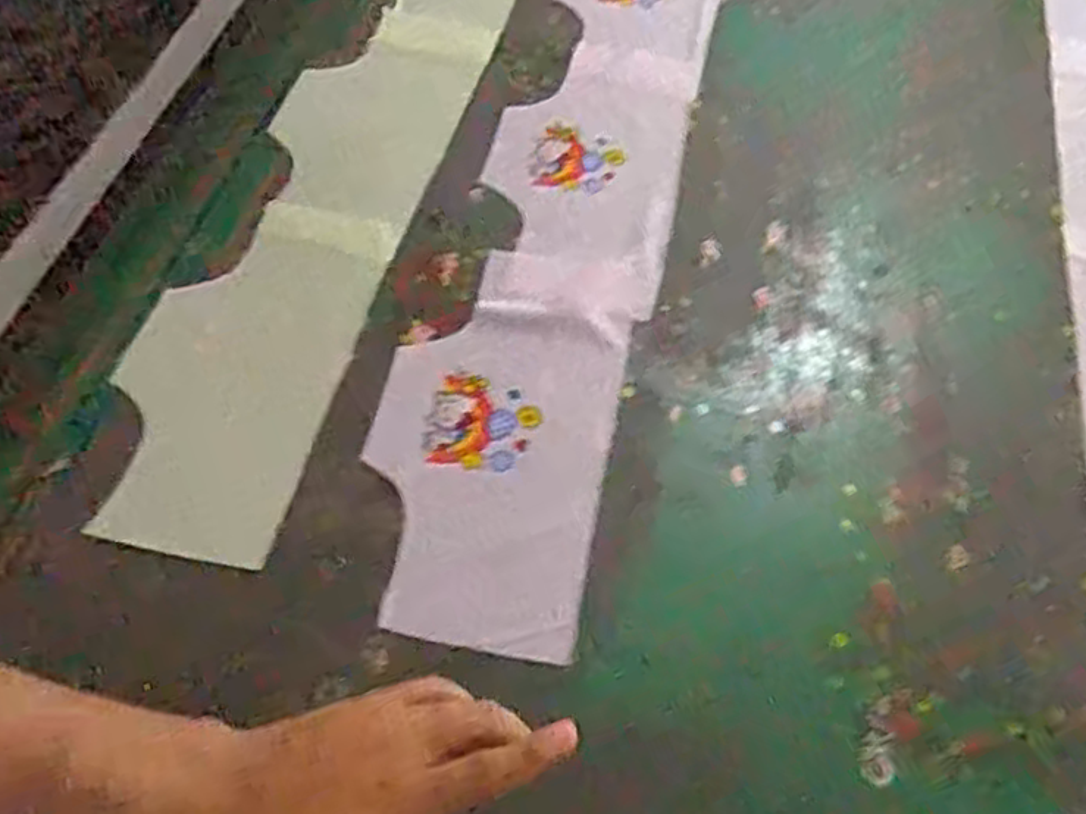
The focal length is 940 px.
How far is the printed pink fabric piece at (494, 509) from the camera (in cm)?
66.5
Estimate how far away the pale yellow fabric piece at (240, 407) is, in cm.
68.3
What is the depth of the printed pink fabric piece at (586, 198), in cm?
83.1
